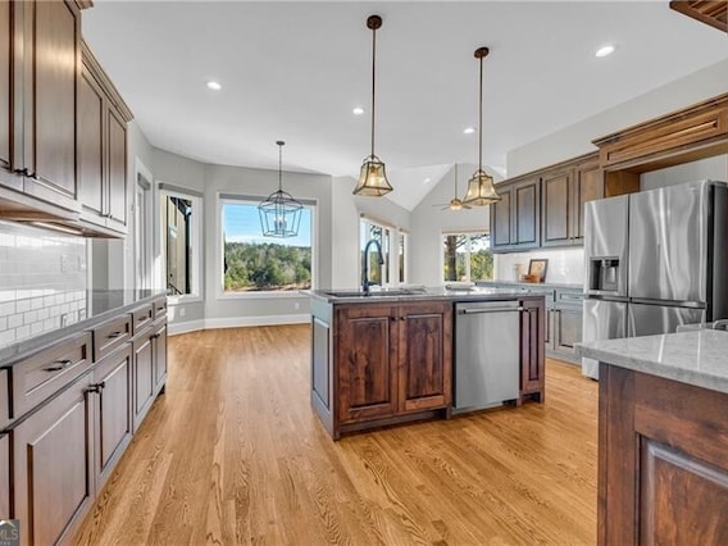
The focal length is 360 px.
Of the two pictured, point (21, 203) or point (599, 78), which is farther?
point (599, 78)

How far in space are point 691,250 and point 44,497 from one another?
13.1 feet

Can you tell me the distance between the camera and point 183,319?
5.73 m

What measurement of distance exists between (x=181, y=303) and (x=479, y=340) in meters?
4.82

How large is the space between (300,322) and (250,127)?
3.67m

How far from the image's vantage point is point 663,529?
2.85ft

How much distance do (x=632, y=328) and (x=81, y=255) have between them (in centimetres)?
469

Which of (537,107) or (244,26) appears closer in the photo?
(244,26)

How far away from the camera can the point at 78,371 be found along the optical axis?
1.35 metres

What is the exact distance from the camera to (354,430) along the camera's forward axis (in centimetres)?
242

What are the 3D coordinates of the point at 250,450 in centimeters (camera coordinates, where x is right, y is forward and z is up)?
(-69, 216, -108)

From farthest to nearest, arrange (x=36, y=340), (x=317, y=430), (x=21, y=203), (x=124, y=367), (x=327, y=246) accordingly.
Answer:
(x=327, y=246) → (x=317, y=430) → (x=124, y=367) → (x=21, y=203) → (x=36, y=340)

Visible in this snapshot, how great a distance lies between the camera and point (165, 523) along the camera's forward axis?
1.52 meters

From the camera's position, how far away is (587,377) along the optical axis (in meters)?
3.67

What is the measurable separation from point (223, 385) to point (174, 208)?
145 inches

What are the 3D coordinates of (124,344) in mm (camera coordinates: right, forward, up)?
(-1305, 1906, -388)

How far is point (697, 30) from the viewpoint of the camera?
8.88 feet

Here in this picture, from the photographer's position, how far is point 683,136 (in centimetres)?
309

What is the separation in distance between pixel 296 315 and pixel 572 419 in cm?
503

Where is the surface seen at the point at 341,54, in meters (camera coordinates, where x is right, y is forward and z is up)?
(-0.19, 2.92, 1.78)

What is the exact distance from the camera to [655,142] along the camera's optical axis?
10.8 feet

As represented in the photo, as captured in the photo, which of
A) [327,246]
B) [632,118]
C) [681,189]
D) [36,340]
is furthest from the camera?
[327,246]
